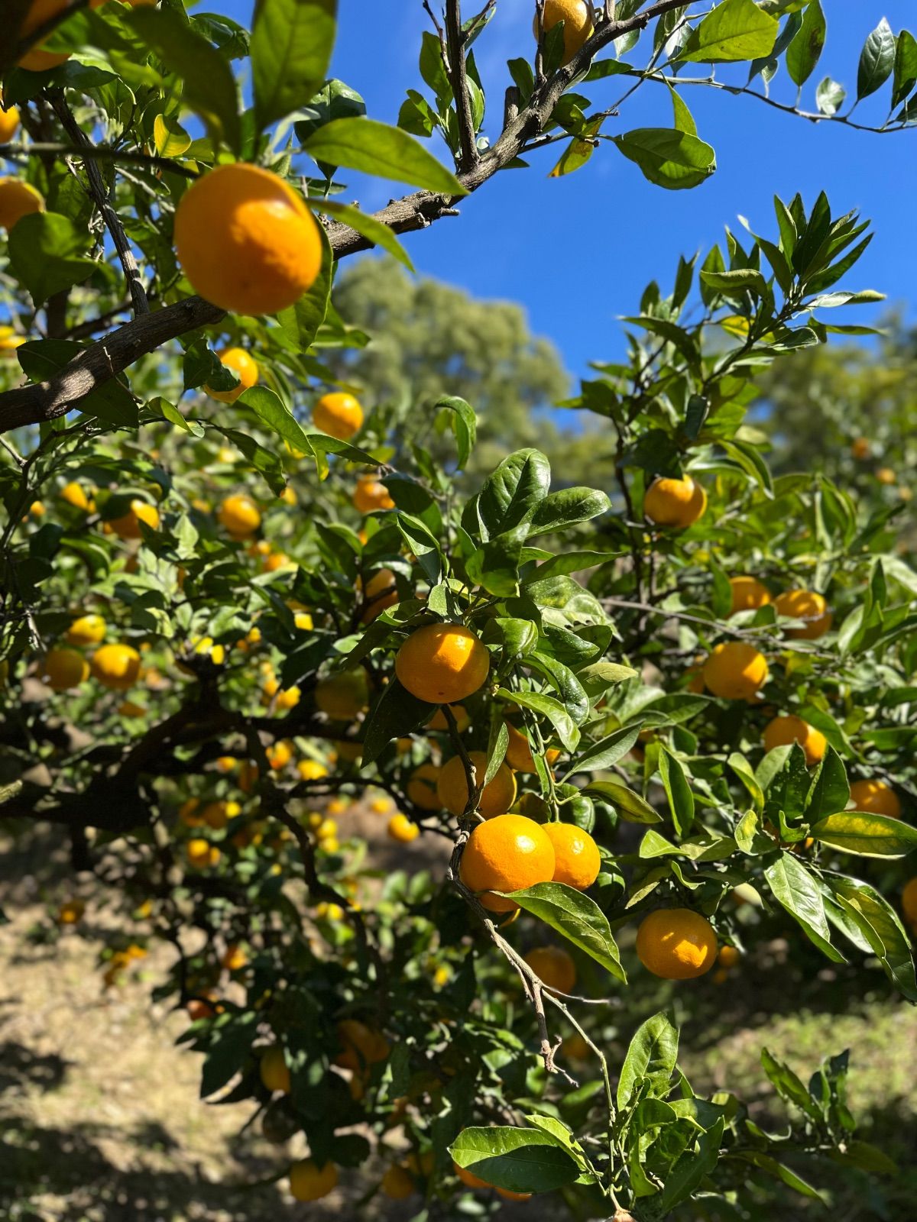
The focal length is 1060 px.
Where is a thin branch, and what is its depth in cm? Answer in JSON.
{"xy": [104, 205], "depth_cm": 59.4}
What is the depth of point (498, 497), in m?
0.688
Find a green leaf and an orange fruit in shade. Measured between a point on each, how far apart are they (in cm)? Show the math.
Green leaf: pixel (380, 154), depth ≈ 47.3 cm
Orange fruit in shade: pixel (247, 240), depth ≈ 45.6 cm
Gap in the image plane ≈ 7.1 cm
Depth gap = 47.3 - 45.6 = 1.7 cm
Straight-line distance = √(gap in the image plane² + depth gap²) = √(7.1² + 1.7²) = 7.3 cm
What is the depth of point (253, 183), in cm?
45.9
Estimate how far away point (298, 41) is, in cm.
44.1
